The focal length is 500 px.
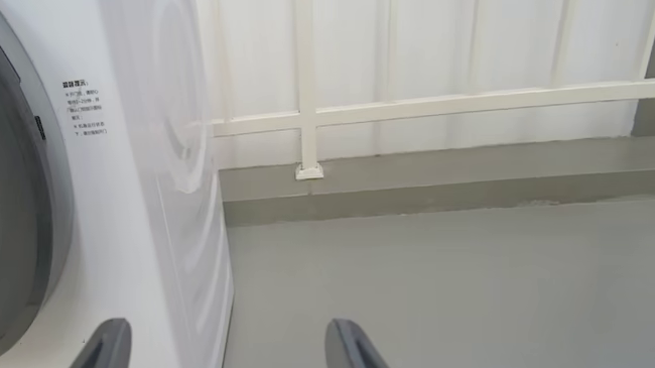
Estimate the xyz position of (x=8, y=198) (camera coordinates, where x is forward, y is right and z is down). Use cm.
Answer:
(35.4, -25.3, 0.8)

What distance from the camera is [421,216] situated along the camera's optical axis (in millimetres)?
1181

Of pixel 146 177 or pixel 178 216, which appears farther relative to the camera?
pixel 178 216

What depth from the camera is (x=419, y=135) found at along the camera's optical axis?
53.10 inches

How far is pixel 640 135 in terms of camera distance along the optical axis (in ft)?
4.611

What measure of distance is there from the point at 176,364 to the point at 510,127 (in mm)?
1112

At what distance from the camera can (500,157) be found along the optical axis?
1.315m

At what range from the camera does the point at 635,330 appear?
80.2 centimetres

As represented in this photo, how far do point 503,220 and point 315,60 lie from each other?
0.530 metres

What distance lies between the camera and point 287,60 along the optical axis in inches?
45.91

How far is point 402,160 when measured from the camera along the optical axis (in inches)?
52.27

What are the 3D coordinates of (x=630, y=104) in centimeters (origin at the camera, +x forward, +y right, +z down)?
(138.4, 70.3, -18.1)

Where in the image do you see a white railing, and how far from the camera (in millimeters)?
(477, 98), 1215 millimeters

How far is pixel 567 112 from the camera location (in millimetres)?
1375

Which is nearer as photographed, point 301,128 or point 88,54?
point 88,54

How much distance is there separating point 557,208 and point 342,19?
611 mm

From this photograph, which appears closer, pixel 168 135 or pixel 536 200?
pixel 168 135

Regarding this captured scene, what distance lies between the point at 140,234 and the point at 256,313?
18.62 inches
